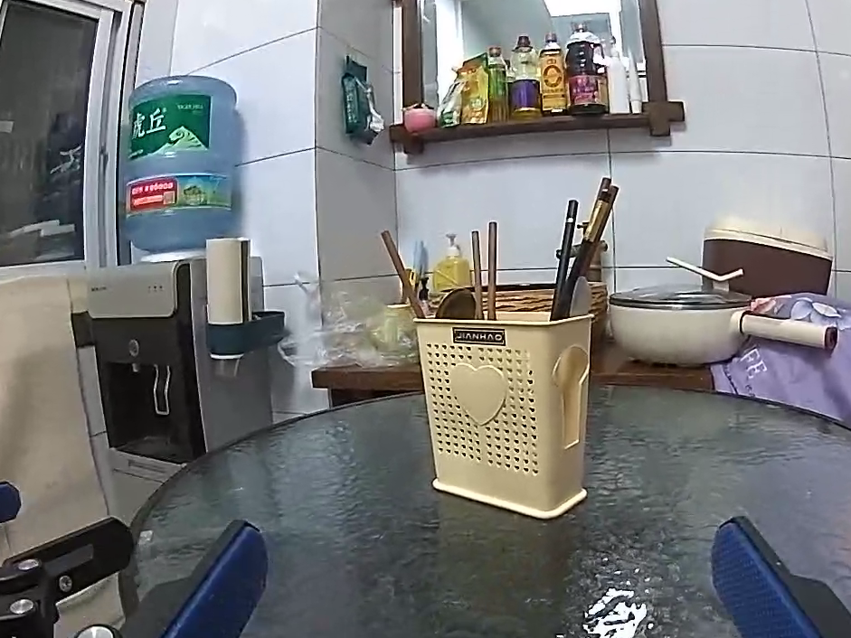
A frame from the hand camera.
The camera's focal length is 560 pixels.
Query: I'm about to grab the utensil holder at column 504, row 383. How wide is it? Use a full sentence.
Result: The estimated width of the utensil holder at column 504, row 383 is 0.136 m.
